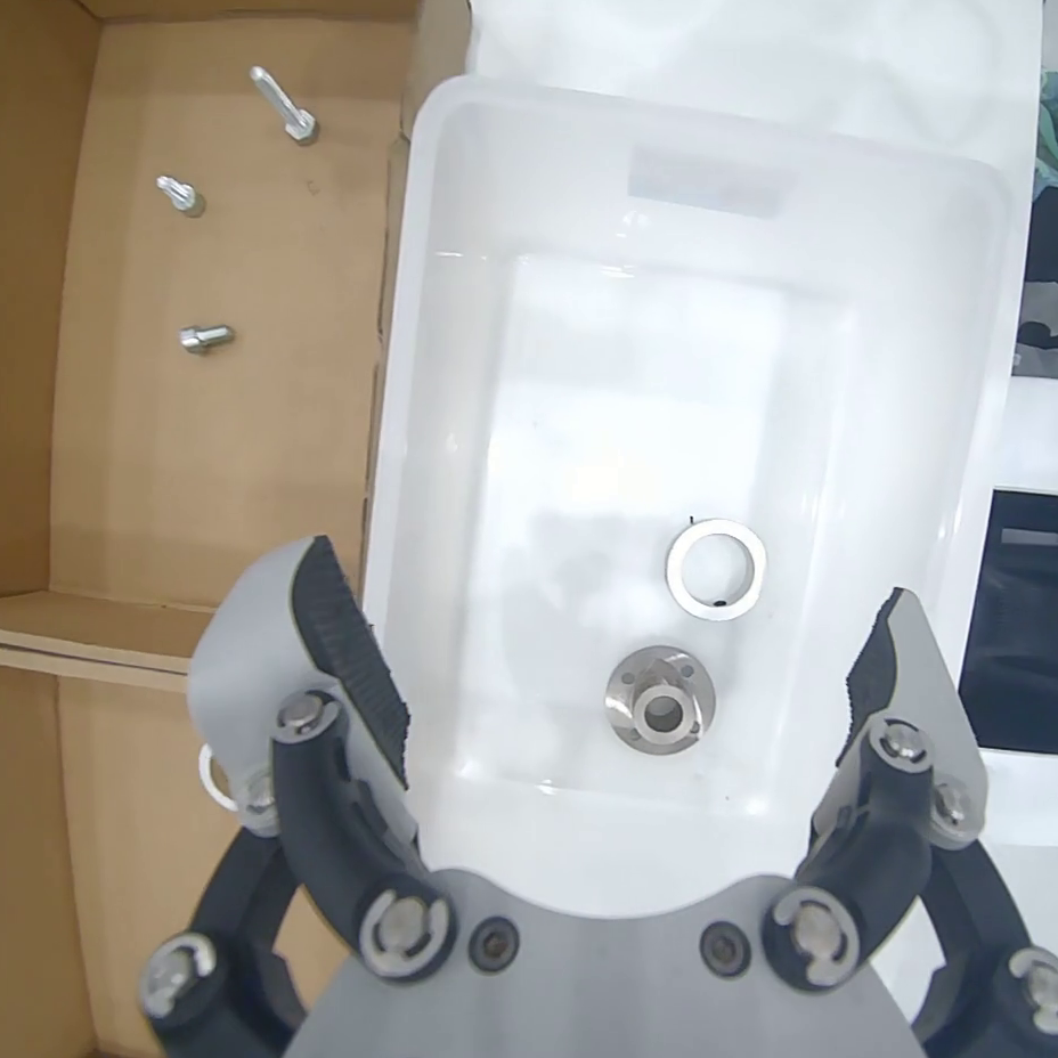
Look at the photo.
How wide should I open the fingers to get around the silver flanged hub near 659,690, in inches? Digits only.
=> 2.2
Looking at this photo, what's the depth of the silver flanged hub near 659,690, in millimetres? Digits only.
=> 260
